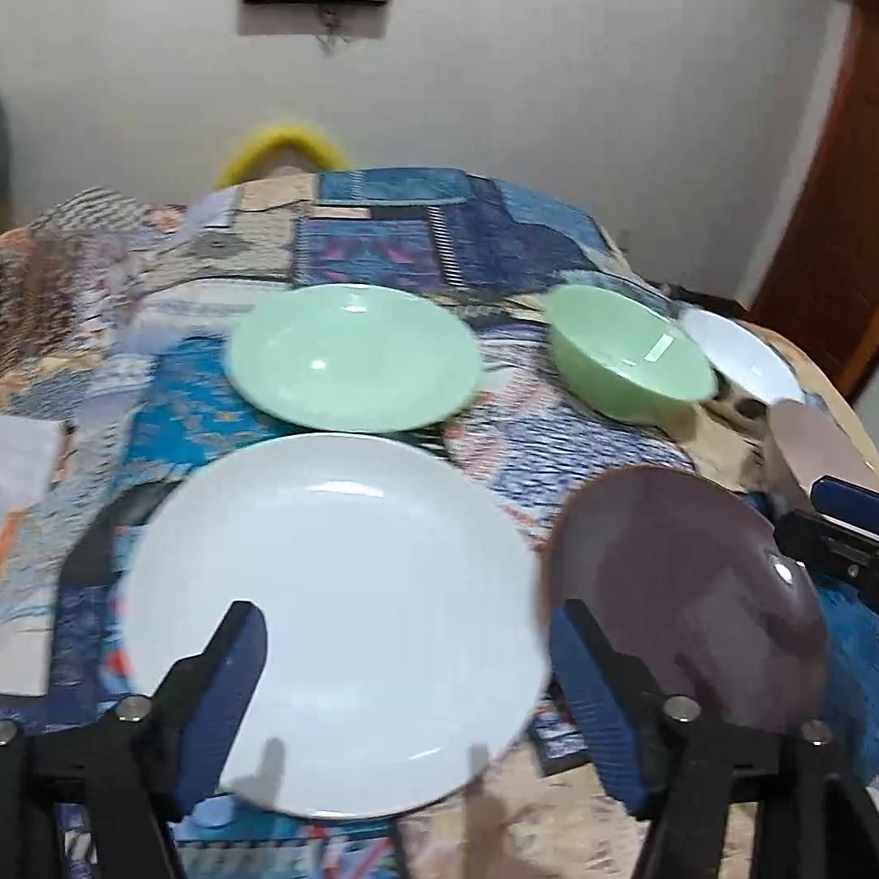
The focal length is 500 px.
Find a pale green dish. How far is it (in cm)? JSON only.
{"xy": [321, 357], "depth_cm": 35.4}
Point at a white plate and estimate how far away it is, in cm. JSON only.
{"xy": [389, 577], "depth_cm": 23.8}
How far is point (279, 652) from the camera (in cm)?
20.6
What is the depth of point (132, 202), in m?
0.716
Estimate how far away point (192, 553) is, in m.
0.218
